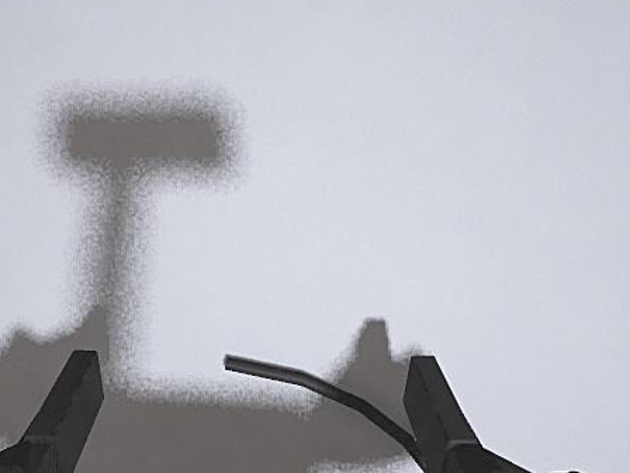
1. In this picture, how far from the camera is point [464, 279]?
Close to 16cm.
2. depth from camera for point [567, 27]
Its depth is about 18cm.
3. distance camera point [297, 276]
The camera is 16cm from point [297, 276].
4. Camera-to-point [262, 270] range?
I'd estimate 16cm.
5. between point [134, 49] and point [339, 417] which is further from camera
point [134, 49]
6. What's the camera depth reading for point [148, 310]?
About 16cm.
